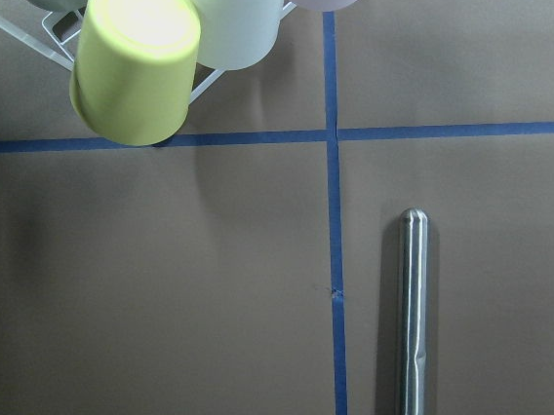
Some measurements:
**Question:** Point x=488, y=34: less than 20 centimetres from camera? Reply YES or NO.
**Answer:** NO.

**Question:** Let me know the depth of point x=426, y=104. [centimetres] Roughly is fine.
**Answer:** It's roughly 38 centimetres from the lens.

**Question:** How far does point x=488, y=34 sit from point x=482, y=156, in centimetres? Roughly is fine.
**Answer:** Around 10 centimetres.

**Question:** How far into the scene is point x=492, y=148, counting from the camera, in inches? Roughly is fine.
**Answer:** The depth is 15 inches.

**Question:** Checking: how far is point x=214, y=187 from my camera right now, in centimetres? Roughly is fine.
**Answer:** It's roughly 38 centimetres from the lens.

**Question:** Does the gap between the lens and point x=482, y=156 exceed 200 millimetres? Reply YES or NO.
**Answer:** YES.

